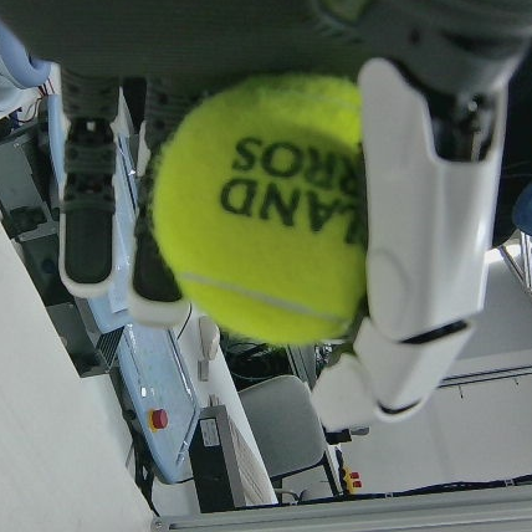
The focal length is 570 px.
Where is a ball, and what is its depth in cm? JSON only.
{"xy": [260, 209], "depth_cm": 10.2}
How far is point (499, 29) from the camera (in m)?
0.067
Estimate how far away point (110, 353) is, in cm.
75.0
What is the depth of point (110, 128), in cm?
15.8
